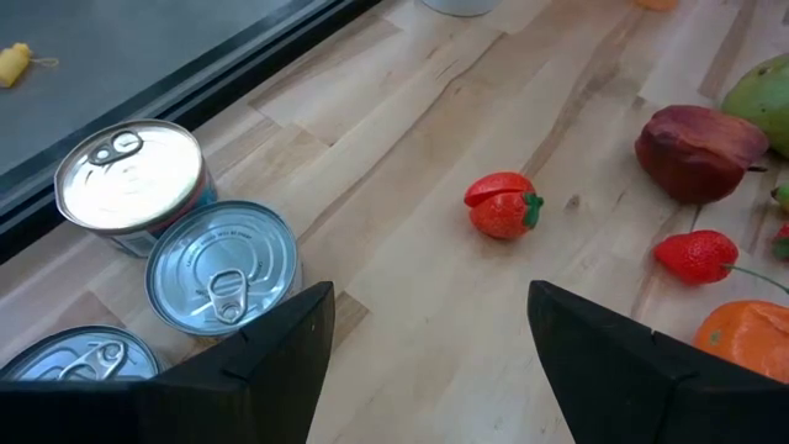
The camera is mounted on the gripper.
Q: What's the move from fingertips to the green fruit at (763, 91), per gripper axis? Use centimetres. Digits only. Positive means right and up and forward.
A: +28.4, +4.8, +24.2
